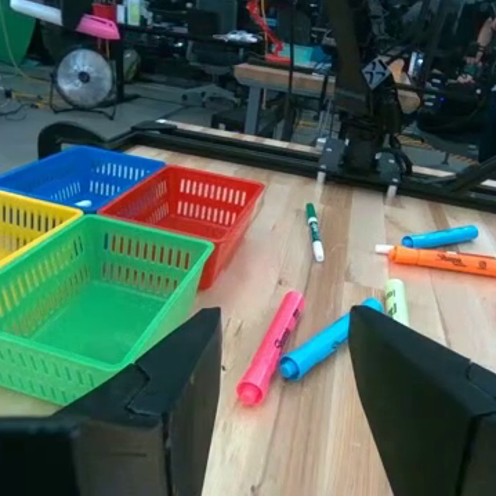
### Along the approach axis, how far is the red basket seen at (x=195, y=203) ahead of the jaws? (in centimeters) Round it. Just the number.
39

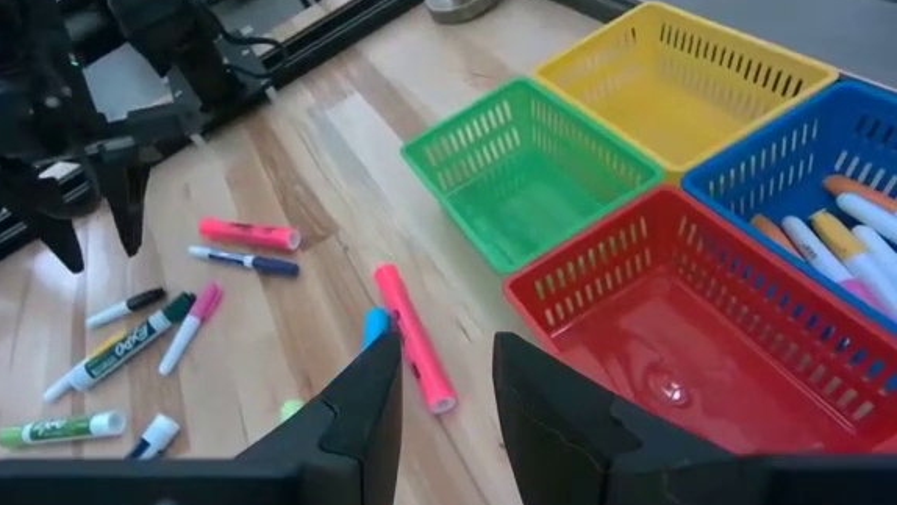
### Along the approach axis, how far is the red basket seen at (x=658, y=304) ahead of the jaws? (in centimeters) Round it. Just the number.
18

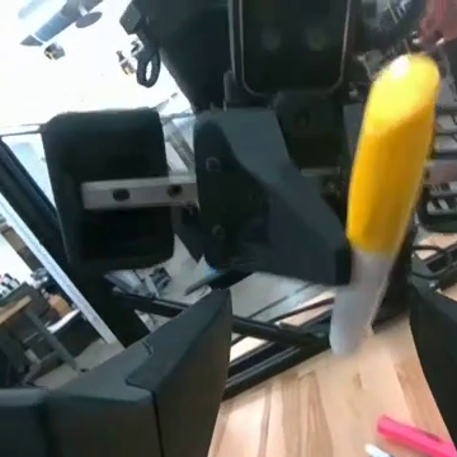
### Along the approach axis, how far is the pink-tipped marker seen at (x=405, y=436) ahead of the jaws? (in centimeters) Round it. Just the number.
19

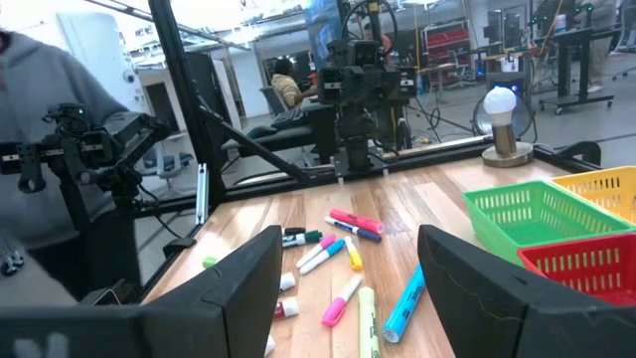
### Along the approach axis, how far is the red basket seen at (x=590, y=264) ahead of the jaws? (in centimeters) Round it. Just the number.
16

